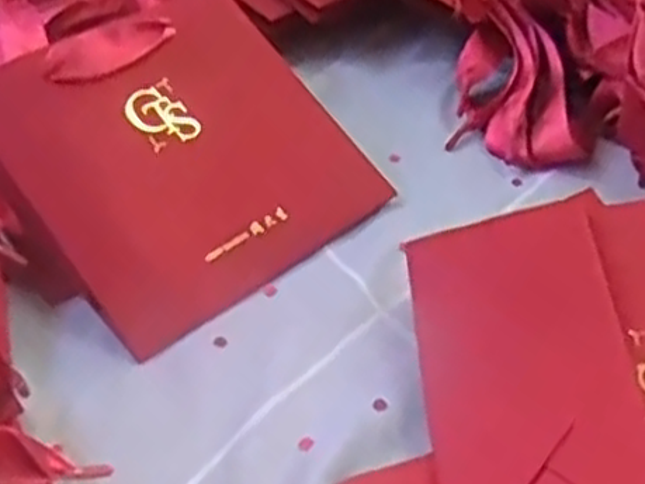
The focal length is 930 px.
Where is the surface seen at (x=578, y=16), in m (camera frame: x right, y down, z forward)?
(0.130, -0.114, 0.465)

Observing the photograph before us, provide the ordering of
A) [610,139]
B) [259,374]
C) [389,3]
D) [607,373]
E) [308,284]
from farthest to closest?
[389,3]
[610,139]
[308,284]
[259,374]
[607,373]

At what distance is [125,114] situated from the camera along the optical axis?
409 mm

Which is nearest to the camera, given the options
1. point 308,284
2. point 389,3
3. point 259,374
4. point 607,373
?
point 607,373

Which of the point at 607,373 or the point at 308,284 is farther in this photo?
the point at 308,284

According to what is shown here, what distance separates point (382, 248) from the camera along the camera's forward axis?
0.40 m

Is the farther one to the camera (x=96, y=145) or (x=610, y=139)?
(x=610, y=139)

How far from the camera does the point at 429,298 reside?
347 mm

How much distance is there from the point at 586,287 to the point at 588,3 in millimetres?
194

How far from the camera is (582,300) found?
325mm

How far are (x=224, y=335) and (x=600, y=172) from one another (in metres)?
0.19

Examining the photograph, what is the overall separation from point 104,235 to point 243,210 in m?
0.06

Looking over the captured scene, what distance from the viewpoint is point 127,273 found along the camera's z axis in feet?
1.24

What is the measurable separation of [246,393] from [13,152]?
140mm

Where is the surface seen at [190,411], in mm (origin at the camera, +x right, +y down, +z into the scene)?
(-49, 63, 346)

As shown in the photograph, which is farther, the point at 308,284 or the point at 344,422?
the point at 308,284

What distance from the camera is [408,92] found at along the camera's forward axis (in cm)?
49.4

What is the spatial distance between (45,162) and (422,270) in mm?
161

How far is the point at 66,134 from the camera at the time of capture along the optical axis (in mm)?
393

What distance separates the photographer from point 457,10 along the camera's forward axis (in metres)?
0.49

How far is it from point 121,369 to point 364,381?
0.10m

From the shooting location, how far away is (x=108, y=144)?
15.75 inches

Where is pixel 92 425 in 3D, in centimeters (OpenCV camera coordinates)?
(-8.5, 6.7, 34.4)
